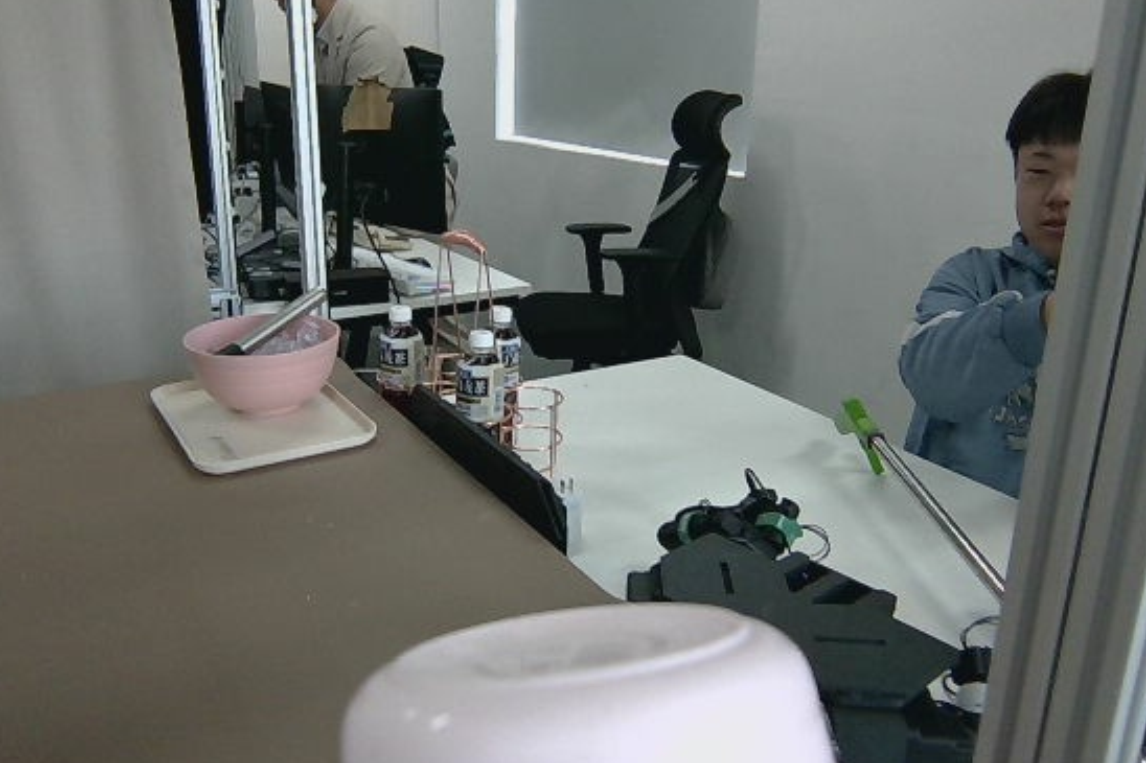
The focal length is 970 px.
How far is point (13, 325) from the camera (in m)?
1.819
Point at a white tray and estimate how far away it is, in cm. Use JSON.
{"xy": [220, 440], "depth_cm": 116.6}
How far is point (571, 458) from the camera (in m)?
1.377
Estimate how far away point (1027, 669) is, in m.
0.466
